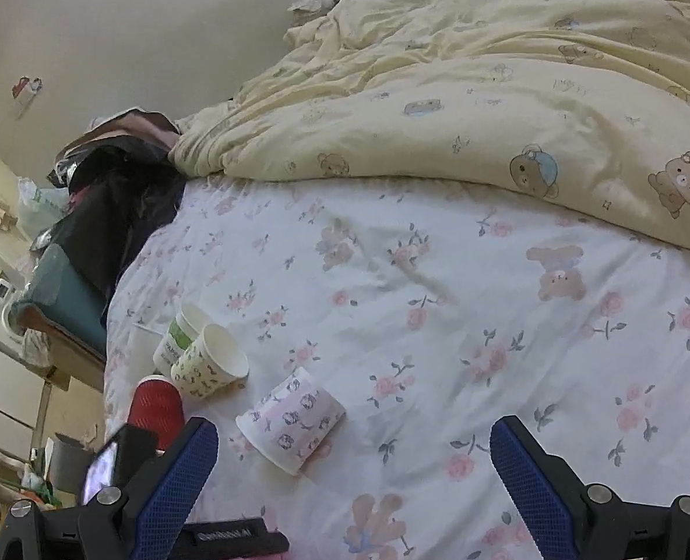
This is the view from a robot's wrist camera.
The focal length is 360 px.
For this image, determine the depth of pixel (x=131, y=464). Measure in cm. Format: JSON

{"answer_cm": 16.1}

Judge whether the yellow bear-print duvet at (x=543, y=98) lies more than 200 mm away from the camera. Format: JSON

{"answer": true}

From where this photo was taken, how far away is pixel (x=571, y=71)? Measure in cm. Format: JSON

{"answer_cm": 33.6}

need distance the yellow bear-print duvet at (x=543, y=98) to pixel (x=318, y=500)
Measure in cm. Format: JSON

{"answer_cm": 46.7}

